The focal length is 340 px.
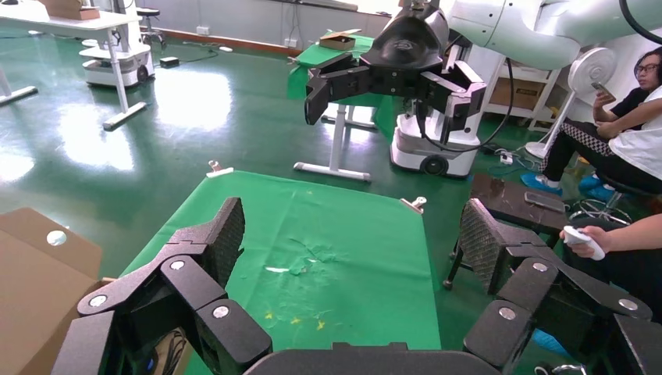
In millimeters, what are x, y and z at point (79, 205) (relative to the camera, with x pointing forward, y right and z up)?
(1662, -1247, -66)

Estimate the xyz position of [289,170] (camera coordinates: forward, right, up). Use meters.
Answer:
(2.082, -0.260, 0.128)

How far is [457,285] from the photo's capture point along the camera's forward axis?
1.467 m

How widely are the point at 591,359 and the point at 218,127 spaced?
2.605m

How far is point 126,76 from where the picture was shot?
111.92 inches

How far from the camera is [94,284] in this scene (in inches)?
20.59

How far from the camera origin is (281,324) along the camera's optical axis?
22.23 inches

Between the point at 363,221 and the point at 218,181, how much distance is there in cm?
39.1

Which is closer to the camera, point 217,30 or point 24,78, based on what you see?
point 24,78

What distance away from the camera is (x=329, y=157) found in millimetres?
2256

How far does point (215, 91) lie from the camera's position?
3.091m

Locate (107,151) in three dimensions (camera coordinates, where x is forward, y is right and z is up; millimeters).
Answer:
(2099, -1398, 252)

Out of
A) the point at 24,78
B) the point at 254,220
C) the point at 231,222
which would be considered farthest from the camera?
the point at 24,78

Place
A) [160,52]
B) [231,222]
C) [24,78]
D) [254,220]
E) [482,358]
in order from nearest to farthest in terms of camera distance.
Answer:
1. [482,358]
2. [231,222]
3. [254,220]
4. [24,78]
5. [160,52]

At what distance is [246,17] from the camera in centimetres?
409.0

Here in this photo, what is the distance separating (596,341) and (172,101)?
10.347 ft

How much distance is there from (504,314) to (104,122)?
2848 millimetres

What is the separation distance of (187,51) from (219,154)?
266.5 centimetres

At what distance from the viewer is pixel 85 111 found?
2545 mm

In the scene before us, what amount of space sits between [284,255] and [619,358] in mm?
639

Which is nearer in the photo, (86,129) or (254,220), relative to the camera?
(254,220)

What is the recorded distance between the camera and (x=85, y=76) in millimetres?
3135
